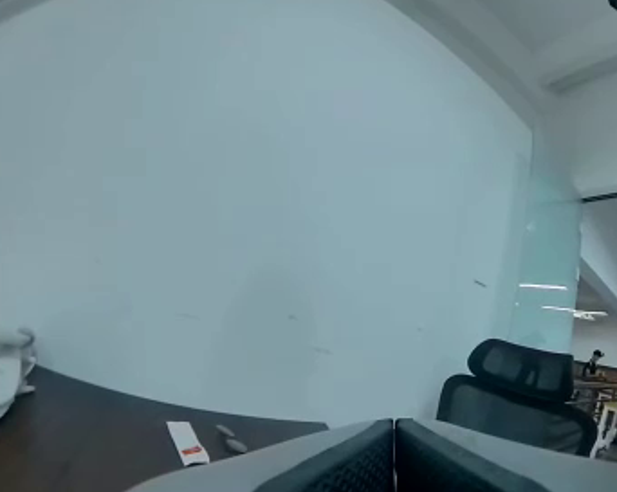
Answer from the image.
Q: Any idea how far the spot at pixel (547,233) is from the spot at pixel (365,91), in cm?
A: 139.5
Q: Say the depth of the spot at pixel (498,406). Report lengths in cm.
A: 66.6
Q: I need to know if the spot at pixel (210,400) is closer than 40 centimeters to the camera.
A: no
